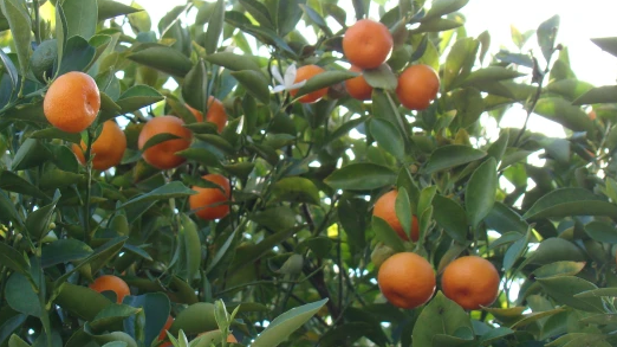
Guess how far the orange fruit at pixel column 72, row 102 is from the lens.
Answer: Looks like 0.820 m.
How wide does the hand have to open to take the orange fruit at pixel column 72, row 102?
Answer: 0.036 m wide.
